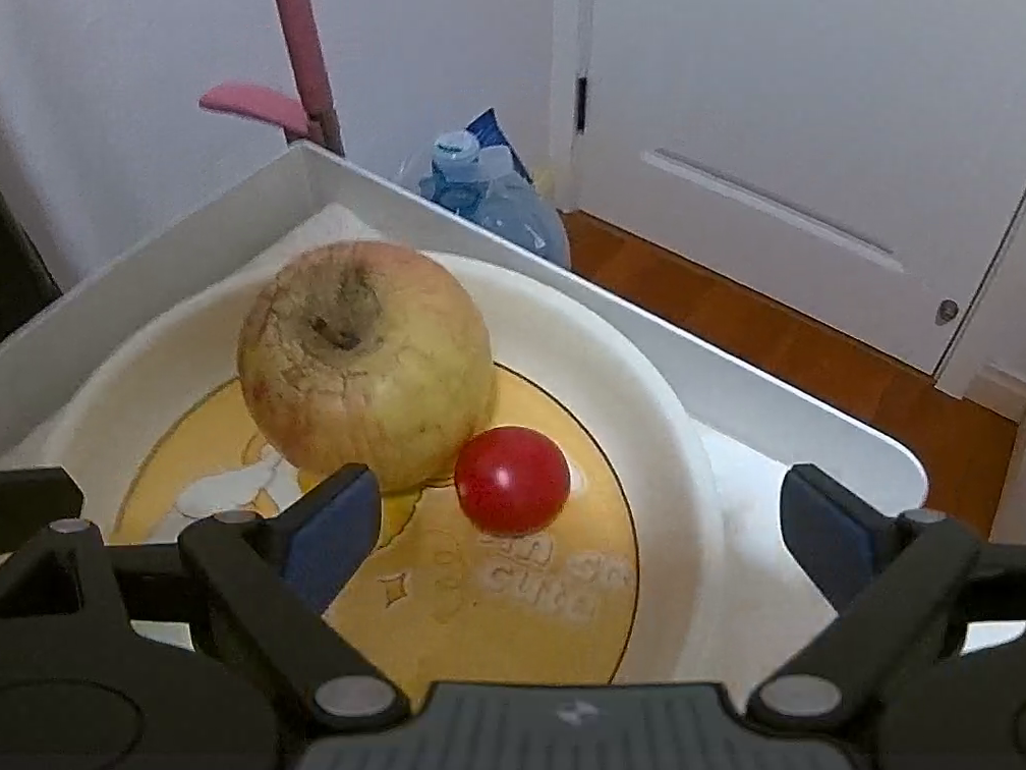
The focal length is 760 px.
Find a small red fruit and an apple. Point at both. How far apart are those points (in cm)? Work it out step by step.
Small red fruit: at (512, 478), depth: about 20.6 cm
Apple: at (367, 374), depth: about 19.0 cm
Gap across the image: about 4.7 cm
Depth gap = 20.6 - 19.0 = 1.6 cm
Total distance = sqrt(gap across the image^2 + depth gap^2) = sqrt(4.7^2 + 1.6^2) = 5.0 cm
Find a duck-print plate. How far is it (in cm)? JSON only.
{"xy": [668, 455], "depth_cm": 21.5}
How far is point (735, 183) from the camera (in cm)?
127.4
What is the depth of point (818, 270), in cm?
126.9
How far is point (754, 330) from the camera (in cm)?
132.1
